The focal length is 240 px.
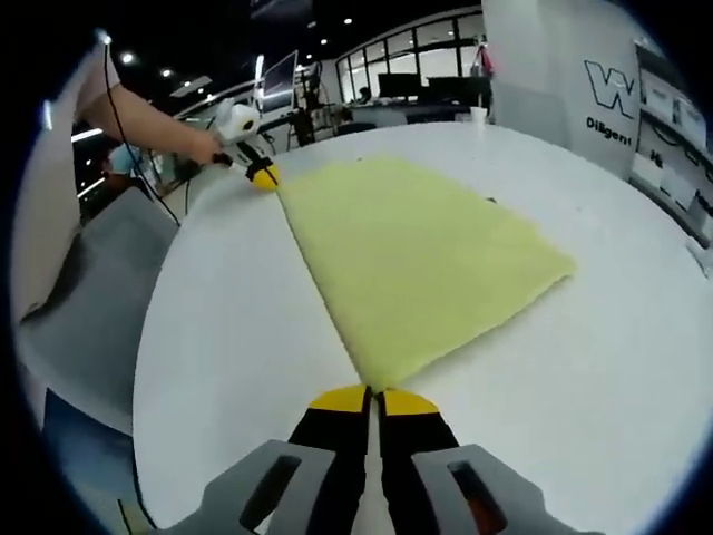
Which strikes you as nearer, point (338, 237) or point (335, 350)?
point (335, 350)

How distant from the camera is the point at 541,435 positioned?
0.270ft

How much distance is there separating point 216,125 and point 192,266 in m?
0.250

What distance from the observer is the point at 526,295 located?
146 mm

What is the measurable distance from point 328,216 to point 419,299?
0.521 ft

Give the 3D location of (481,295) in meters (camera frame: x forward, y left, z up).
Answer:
(0.153, -0.078, -0.011)

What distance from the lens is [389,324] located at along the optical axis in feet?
0.490

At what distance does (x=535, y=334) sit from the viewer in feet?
0.420

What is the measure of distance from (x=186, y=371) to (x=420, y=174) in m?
0.377

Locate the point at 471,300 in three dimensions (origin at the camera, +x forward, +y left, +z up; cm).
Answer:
(15.2, -7.0, -1.4)

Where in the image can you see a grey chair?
(100, 301)

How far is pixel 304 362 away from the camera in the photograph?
5.49 inches

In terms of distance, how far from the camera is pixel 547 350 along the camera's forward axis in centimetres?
11.8

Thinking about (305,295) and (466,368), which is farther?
(305,295)

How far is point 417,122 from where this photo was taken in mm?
1845

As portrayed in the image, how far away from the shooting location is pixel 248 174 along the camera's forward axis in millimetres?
345

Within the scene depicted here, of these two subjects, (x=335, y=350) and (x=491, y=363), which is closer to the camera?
(x=491, y=363)

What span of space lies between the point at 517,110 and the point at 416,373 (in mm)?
1245

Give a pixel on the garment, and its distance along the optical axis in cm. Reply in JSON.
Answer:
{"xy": [425, 256], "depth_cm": 19.2}
